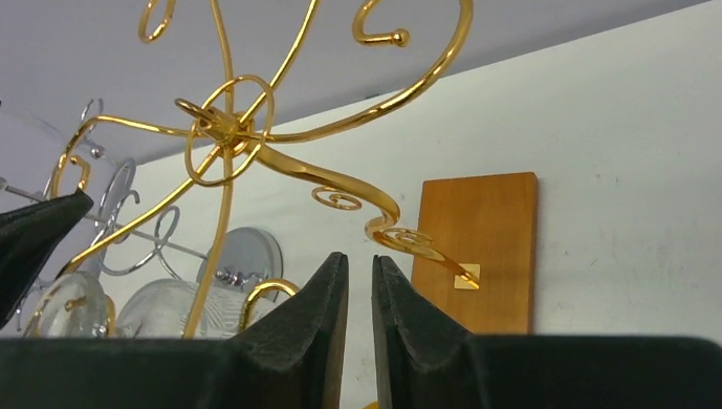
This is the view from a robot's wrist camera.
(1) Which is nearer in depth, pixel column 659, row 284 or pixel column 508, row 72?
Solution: pixel column 659, row 284
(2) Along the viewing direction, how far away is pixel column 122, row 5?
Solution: 0.514 m
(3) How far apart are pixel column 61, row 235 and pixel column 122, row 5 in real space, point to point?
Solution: 0.388 m
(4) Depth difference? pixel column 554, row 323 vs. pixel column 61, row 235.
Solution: 0.168 m
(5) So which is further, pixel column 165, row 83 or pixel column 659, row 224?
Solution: pixel column 165, row 83
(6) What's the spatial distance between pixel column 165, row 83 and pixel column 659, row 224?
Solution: 0.626 m
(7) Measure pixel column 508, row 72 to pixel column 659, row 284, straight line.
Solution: 0.279 m
